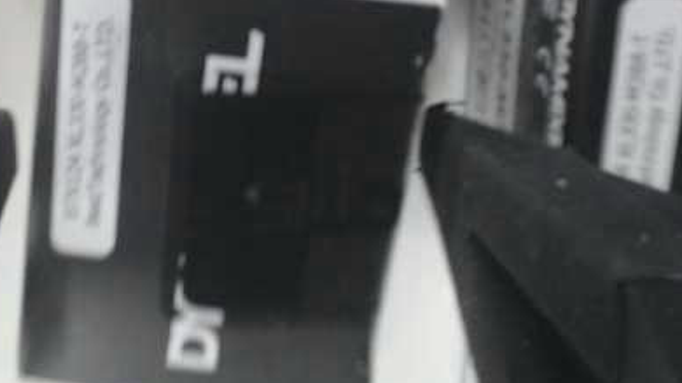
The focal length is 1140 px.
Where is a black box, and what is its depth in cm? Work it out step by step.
Location: (226, 160)
Edges: (36, 134), (403, 195)
Span in pixels = √((403 - 36)² + (195 - 134)²) = 372 px
Physical span ≈ 4.6 cm
Depth = focal length × physical span / span in pixels = 1140 × 4.6 / 372 = 14.1 cm
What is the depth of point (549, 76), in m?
0.148
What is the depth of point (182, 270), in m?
0.144
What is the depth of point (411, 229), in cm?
20.2
